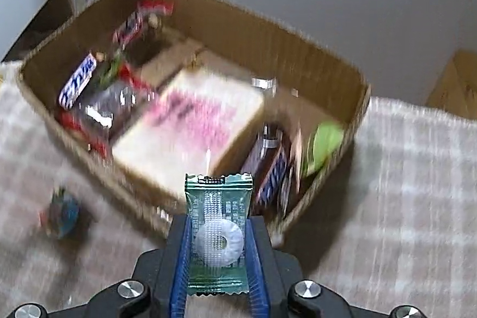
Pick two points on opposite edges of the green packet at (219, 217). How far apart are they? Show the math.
Physical size: about 4.3 cm
Endpoints: (219, 177), (220, 293)
Size in pixels = sqrt((220 - 219)^2 + (293 - 177)^2) = 116 px
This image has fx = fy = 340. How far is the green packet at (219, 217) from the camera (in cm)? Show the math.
Depth = focal length * physical size / size in pixels = 340 * 4.3 / 116 = 12.6 cm
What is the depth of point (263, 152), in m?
0.222
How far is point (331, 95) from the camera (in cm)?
25.5
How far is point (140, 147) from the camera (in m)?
0.238
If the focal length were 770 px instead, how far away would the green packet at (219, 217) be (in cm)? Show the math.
Depth = focal length * physical size / size in pixels = 770 * 4.3 / 116 = 28.5 cm
